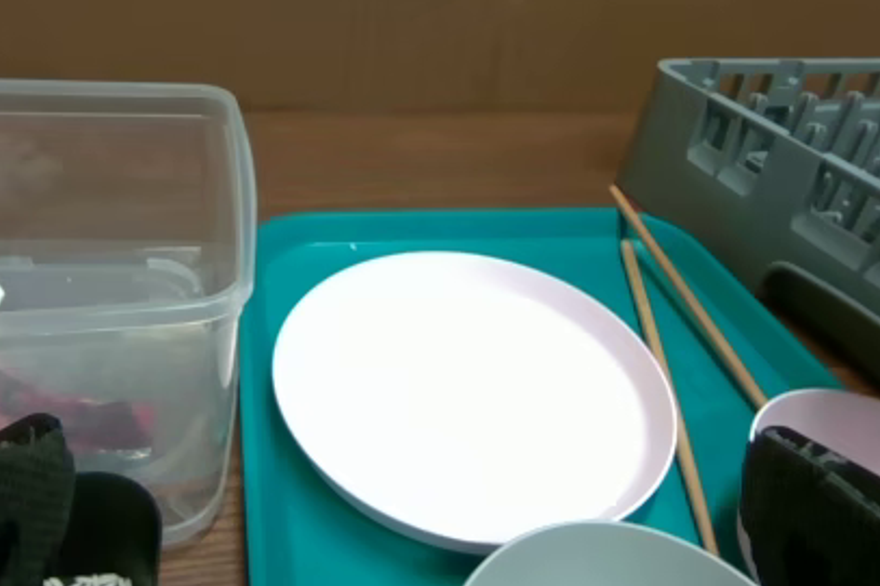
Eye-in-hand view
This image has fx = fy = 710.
State whether the plate at pixel (474,394) appears left or right of the gripper. Tell me briefly.
Should be right.
Measured only along the gripper's pointing direction, how far away from the fingertips is the plate at pixel (474,394)? No need to be exact. Tell me briefly.
Something like 19 centimeters.
